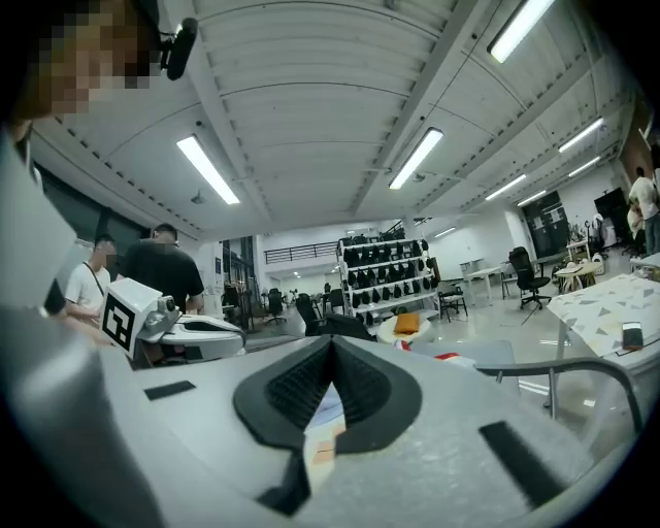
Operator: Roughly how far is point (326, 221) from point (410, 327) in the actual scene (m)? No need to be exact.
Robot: 2.8 m.
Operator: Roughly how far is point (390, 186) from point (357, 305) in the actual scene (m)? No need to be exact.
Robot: 2.2 m.
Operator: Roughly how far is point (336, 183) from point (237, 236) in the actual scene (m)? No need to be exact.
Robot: 2.6 m.
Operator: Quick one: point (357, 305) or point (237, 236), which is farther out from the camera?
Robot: Point (237, 236).
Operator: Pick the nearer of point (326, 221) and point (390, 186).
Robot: Point (390, 186).
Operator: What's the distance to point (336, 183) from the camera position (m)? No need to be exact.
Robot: 2.6 m.
